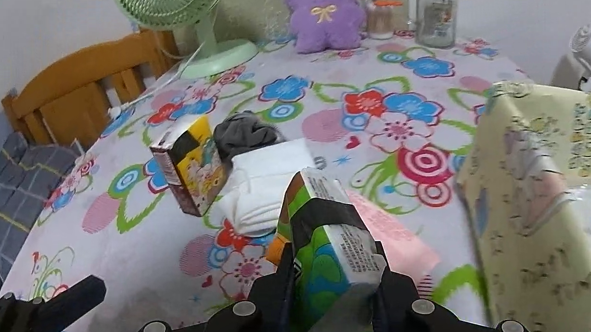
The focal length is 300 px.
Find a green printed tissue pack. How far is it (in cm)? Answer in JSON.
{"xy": [338, 262], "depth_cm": 8.6}
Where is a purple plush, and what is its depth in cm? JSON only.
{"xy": [327, 15], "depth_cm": 47.1}
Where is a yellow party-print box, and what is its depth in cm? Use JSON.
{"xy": [186, 154], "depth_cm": 20.5}
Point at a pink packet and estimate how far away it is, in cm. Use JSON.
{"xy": [407, 254], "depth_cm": 18.3}
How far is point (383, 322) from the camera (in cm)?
7.7
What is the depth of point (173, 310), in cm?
16.9
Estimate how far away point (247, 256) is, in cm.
20.1
